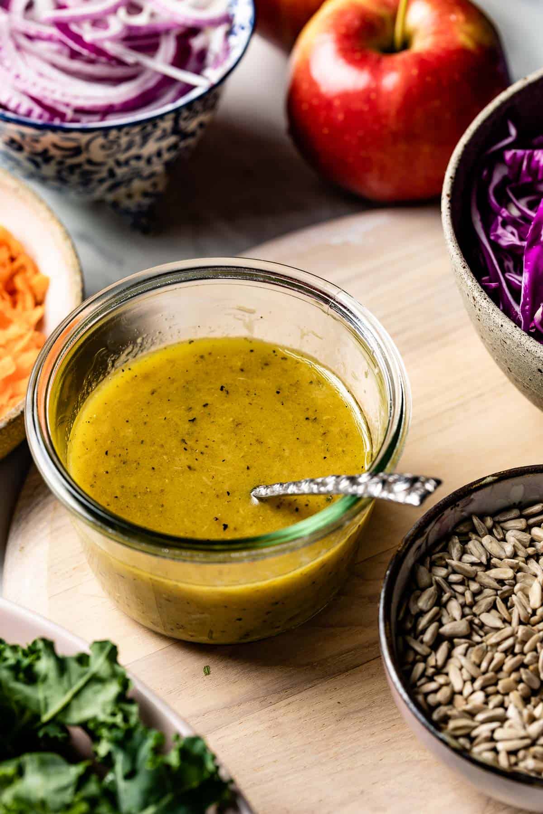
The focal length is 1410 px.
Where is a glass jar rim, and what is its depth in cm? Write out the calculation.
Location: (213, 273)
Edge pixels: (28, 427), (402, 371)
Size in the image = sqrt((402 - 28)^2 + (427 - 371)^2) = 378 px
Actual size: about 11.2 cm
Distance = focal length * actual size / size in the image = 1410 * 11.2 / 378 = 41.8 cm
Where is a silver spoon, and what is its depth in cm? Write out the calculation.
Location: (358, 487)
Edge pixels: (251, 492), (438, 485)
Size in the image = sqrt((438 - 251)^2 + (492 - 485)^2) = 187 px
Actual size: about 5.0 cm
Distance = focal length * actual size / size in the image = 1410 * 5.0 / 187 = 37.7 cm
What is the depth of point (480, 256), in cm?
46.8
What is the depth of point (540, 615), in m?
0.402
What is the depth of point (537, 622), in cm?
40.2
